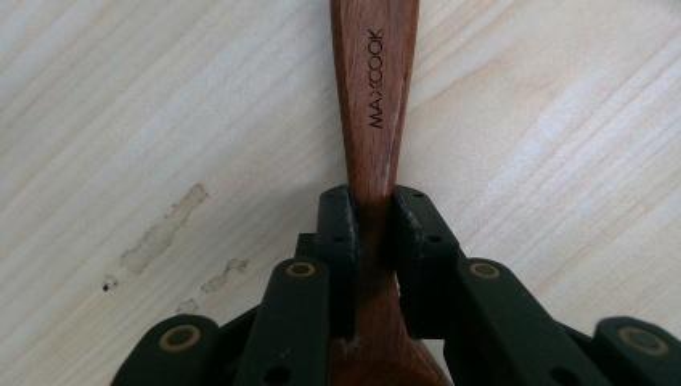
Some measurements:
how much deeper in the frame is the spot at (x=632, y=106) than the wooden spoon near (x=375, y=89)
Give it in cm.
2.2 centimetres
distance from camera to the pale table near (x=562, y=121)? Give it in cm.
10.7 centimetres
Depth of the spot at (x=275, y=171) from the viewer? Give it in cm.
11.0 centimetres
